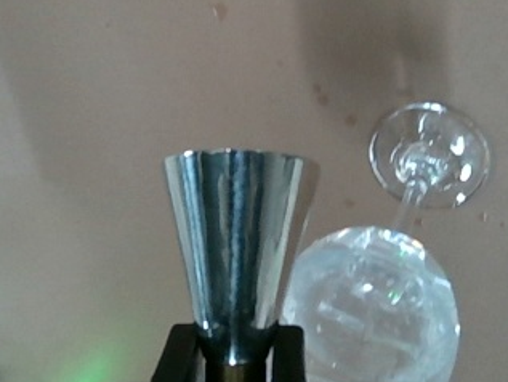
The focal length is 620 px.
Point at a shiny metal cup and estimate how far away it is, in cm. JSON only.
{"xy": [242, 201], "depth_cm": 14.0}
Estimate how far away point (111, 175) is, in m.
0.477
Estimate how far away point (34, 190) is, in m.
0.523
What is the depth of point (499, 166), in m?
0.349
